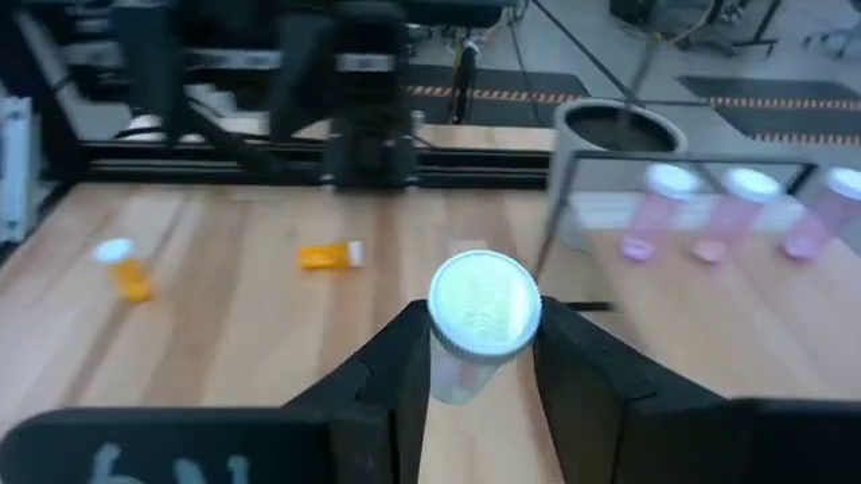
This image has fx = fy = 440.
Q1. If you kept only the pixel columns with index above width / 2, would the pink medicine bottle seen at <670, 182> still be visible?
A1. Yes

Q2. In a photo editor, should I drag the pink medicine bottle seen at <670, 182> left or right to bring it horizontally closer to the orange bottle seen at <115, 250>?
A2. Left

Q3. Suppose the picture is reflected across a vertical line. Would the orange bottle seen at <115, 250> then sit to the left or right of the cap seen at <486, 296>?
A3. Right

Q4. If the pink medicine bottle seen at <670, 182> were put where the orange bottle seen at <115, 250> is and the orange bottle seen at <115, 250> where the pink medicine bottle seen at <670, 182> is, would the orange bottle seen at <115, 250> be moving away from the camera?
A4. No

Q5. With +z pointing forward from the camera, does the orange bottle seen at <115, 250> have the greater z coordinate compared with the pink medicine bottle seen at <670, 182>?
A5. Yes

